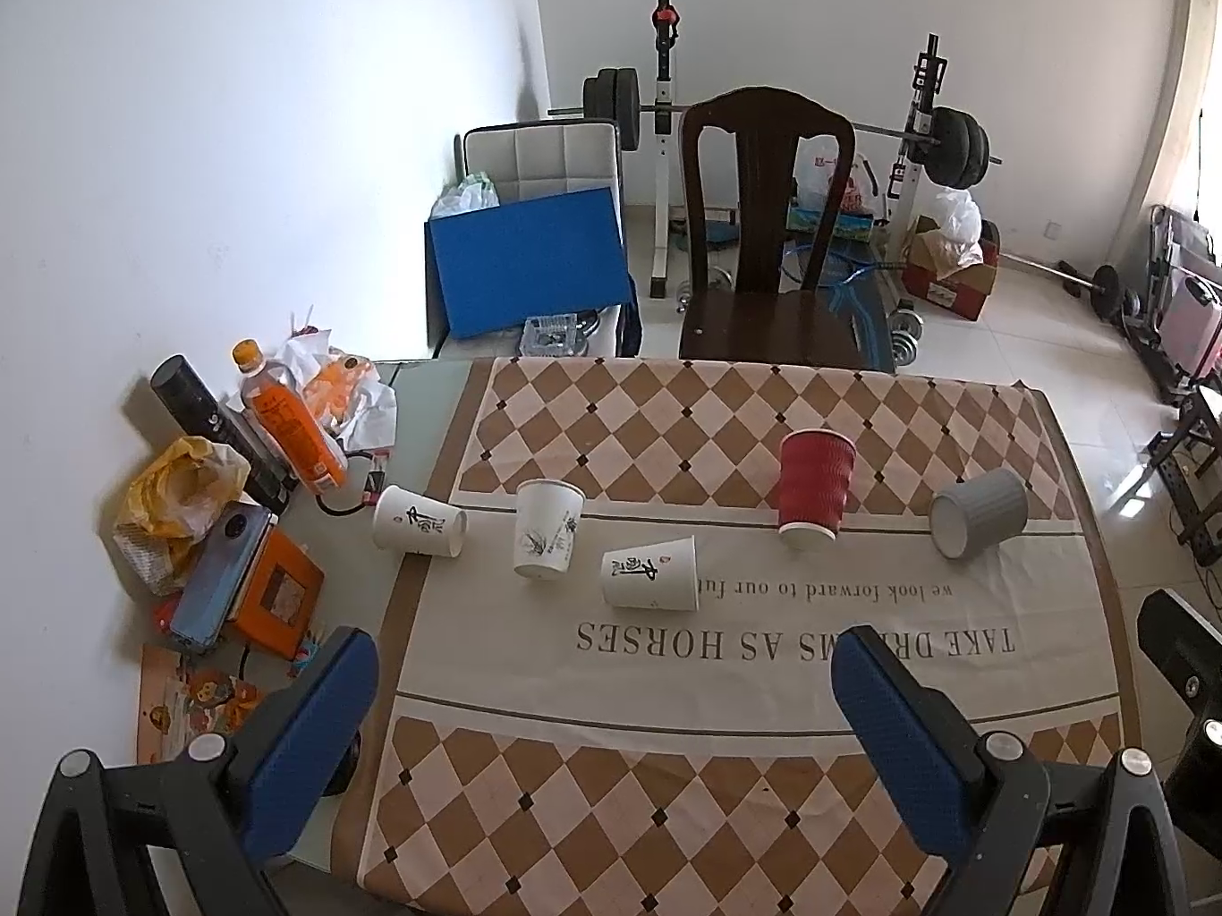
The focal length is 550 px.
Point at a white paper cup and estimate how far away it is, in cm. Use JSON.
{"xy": [649, 572], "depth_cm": 50.6}
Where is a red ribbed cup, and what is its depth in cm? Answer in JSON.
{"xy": [815, 489], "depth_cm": 53.7}
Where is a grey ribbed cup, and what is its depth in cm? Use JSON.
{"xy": [979, 513], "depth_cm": 49.1}
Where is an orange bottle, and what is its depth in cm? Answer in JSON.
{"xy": [291, 422], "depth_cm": 55.9}
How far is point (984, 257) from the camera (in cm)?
175.9
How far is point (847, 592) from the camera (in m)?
0.537
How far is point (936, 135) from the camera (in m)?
1.495
